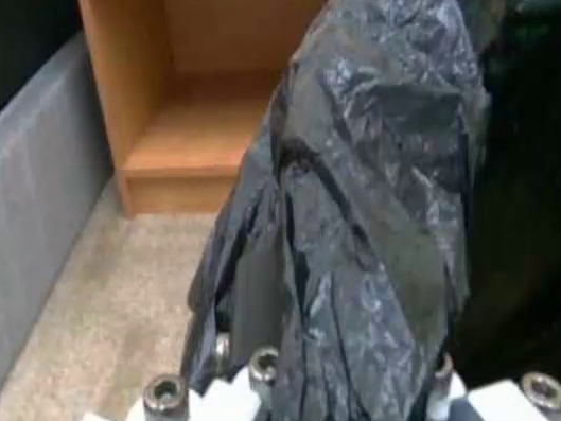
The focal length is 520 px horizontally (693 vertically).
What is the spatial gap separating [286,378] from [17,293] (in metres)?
0.629

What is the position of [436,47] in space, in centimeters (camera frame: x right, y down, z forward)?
(3.5, -2.7, 11.8)

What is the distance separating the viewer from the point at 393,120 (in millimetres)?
109

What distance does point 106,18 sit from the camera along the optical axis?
0.737m

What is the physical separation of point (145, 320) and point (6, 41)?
1.084ft

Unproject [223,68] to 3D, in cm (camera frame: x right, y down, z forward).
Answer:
(-11.4, -21.0, 103.1)

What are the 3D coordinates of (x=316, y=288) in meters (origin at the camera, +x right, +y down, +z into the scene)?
(0.007, 0.011, 0.096)

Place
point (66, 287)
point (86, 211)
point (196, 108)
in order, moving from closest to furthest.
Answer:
point (66, 287) → point (86, 211) → point (196, 108)

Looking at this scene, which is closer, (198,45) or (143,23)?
(143,23)

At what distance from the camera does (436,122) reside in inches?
4.32

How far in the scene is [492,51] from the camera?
0.134 metres

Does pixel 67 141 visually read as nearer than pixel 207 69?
Yes

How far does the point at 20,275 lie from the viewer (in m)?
0.635

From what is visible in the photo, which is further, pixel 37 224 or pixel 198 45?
pixel 198 45

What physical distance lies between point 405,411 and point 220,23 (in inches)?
37.78

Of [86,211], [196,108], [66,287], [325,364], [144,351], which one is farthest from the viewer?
[196,108]

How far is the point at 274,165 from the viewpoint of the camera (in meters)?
0.127

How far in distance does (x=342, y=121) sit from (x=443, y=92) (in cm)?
2.3

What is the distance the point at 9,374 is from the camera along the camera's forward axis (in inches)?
23.81

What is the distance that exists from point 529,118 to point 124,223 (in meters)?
0.730

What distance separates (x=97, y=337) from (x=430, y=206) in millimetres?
617

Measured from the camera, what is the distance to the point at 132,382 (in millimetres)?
594

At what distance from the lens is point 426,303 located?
93 millimetres
